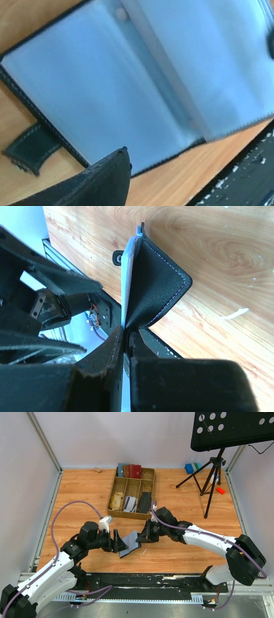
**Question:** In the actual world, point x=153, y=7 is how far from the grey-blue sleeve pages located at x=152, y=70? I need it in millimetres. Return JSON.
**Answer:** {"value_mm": 32}

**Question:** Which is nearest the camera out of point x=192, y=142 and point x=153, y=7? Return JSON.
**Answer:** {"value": "point x=153, y=7"}

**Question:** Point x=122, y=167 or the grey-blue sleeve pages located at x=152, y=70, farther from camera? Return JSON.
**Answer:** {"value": "grey-blue sleeve pages located at x=152, y=70"}

